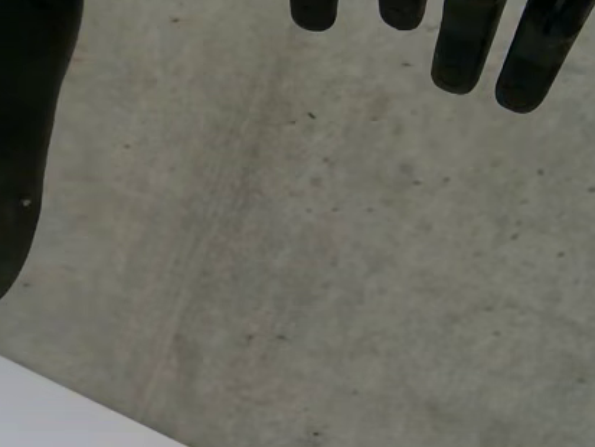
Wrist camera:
Operator: For this image, is the point at (461, 264) less than 50 centimetres away from the camera? Write 1 for yes and 0 for no.
Robot: 0
Operator: How far off is the point at (113, 36) from whoever took this picture? Report lengths in centimetres.
Robot: About 73.2 centimetres.
Operator: What distance is the point at (553, 443) from the camera at? Report lengths in centimetres.
Robot: About 60.4 centimetres.
Operator: Depth reading at the point at (382, 71)? Report lengths in centimetres.
Robot: About 66.2 centimetres.
Operator: What's the depth of the point at (324, 185) in this frame? Report lengths in centimetres.
Robot: About 66.8 centimetres.
Operator: how far away is the point at (520, 133) from the camera in this shot
Report lengths in centimetres.
Robot: About 62.9 centimetres.
Operator: What's the depth of the point at (345, 336) in this frame? Report lengths in centimetres.
Robot: About 65.4 centimetres.
Operator: What is the true 3D distance from the point at (553, 443) to the point at (324, 185)? Report lengths in centimetres.
Robot: About 37.6 centimetres.
